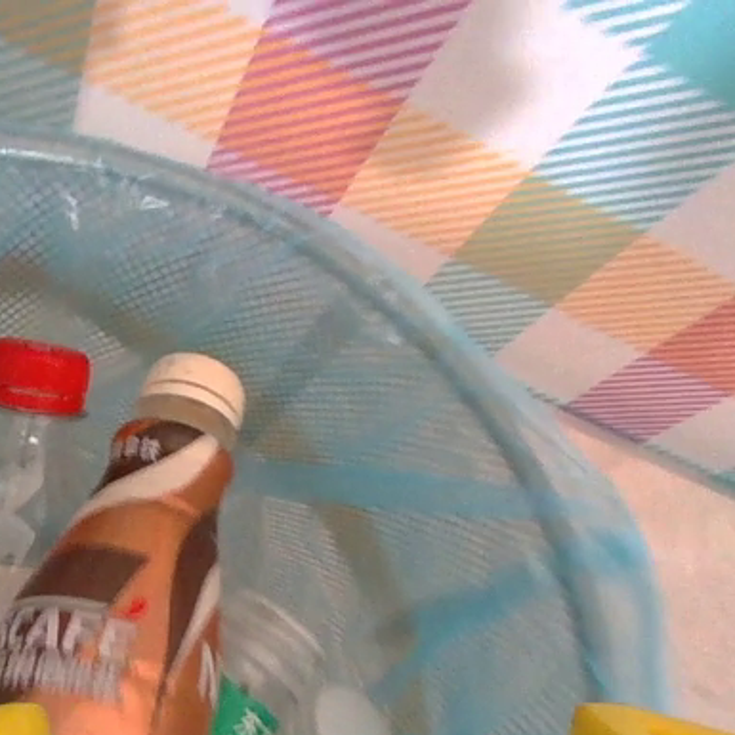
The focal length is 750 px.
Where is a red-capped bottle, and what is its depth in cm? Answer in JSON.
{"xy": [2, 495], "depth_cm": 22.2}
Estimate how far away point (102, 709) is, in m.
0.165
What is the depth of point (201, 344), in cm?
24.3
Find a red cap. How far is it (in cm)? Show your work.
Location: (37, 377)
Edges: (31, 411), (40, 341)
Span in pixels = √((40 - 31)² + (411 - 341)²) = 71 px
Real span ≈ 2.0 cm
Distance = focal length · real span / span in pixels = 750 · 2.0 / 71 = 21.1 cm
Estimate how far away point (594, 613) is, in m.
0.188
